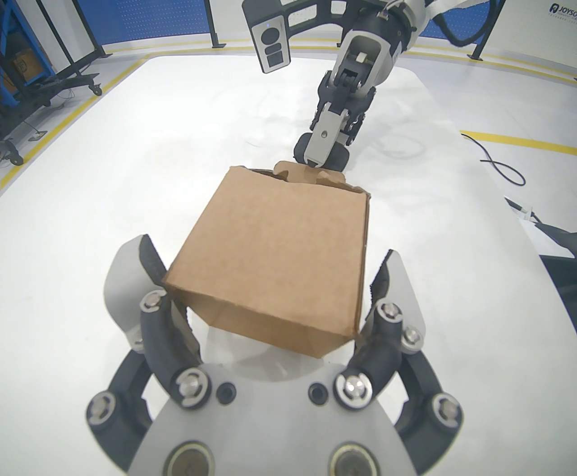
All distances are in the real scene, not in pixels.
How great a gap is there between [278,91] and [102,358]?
430 millimetres

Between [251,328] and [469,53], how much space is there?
151.00 inches

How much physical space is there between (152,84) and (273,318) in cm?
50.6

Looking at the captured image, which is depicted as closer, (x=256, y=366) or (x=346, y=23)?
(x=256, y=366)

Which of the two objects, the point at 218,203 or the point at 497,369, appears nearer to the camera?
the point at 218,203

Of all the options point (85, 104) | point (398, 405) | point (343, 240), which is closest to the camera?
point (343, 240)

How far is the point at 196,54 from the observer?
89.82 inches

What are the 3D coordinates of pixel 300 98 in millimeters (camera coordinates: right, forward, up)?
(42, 354, 241)

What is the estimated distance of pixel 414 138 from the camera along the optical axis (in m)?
0.296

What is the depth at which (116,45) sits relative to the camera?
245.7cm

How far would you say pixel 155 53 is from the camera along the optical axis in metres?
2.412

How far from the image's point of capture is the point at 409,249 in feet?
0.639

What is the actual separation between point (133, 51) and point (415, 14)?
12.383 ft

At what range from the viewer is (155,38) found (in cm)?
237.8

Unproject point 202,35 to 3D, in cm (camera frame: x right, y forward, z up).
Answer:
(-84.6, 233.0, 237.3)

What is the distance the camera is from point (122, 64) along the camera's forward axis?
230.2cm

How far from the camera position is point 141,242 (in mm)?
98

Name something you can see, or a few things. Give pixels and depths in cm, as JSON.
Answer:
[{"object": "carton", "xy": [280, 253], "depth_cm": 9.8}]
